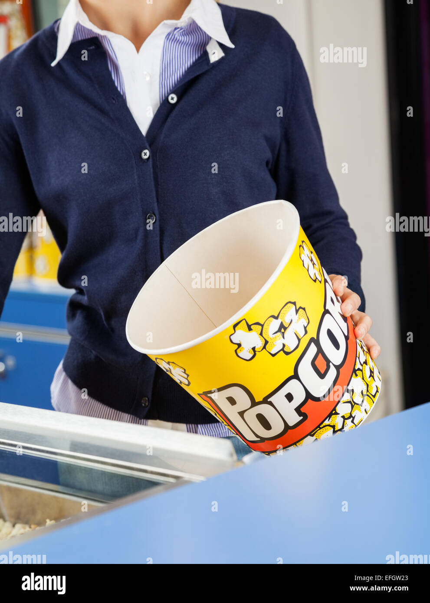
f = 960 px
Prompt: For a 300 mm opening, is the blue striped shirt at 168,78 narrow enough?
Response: no

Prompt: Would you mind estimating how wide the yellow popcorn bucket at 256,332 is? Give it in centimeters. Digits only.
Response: 22

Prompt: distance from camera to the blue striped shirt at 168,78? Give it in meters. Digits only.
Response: 1.22

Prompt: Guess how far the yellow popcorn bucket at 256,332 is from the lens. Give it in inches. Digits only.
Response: 31

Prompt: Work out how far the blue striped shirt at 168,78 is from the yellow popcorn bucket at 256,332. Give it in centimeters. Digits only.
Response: 53

